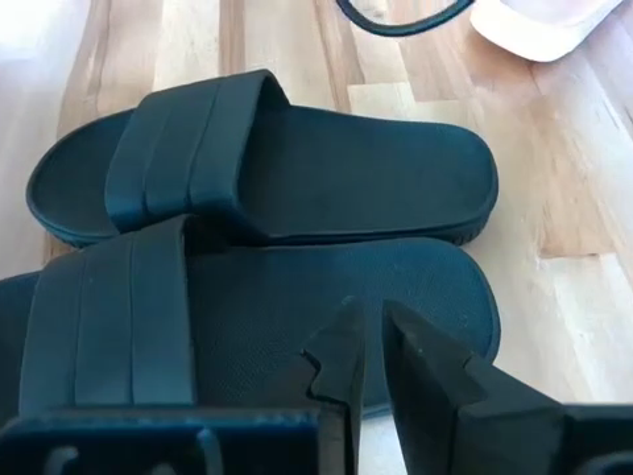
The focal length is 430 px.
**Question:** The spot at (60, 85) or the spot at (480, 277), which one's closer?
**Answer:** the spot at (480, 277)

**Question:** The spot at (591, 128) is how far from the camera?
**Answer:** 27.0 centimetres

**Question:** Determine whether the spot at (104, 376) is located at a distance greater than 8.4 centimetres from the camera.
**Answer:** yes

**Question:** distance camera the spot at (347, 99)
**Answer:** 28.6 centimetres

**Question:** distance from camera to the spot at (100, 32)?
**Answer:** 32.6 centimetres

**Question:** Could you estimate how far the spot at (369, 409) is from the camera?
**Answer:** 16.8 centimetres

